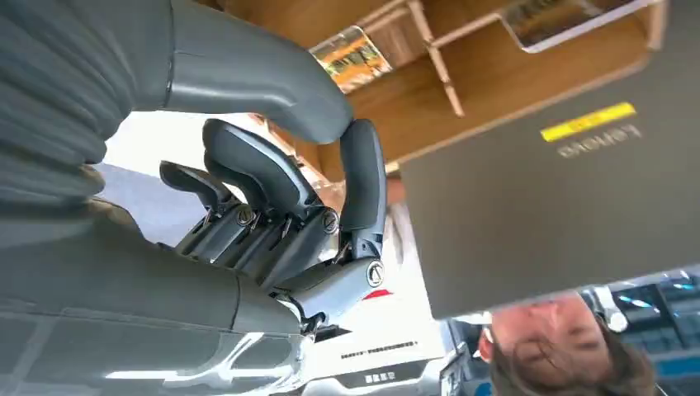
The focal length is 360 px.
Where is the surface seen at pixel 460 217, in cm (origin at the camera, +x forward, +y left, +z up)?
(33.5, -10.3, -1.6)

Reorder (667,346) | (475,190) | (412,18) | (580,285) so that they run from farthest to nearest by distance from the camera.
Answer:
1. (667,346)
2. (475,190)
3. (580,285)
4. (412,18)

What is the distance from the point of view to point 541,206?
0.308 m

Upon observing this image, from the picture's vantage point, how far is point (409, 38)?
0.220 m

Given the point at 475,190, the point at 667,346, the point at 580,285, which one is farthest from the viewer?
the point at 667,346

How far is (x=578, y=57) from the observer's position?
0.190m

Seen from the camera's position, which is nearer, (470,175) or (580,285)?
(580,285)

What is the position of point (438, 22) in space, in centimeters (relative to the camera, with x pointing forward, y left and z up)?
(17.4, -4.3, 8.8)

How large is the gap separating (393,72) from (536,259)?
0.190 metres

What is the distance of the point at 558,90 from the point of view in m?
0.191

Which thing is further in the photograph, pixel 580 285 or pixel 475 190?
pixel 475 190

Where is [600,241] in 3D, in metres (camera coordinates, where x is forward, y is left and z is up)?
(0.276, -0.195, -0.032)

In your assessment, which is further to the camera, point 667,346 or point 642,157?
point 667,346

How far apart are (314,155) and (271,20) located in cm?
8.8

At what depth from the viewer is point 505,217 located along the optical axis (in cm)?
31.6

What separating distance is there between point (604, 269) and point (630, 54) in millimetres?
161

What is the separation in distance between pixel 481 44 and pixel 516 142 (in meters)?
0.155

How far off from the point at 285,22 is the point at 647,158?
0.299 meters

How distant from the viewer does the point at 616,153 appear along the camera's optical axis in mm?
300

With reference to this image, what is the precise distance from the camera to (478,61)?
21.6 cm

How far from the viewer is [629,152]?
29.5 centimetres

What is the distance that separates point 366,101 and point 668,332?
599.1 cm

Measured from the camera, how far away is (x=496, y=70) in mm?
209
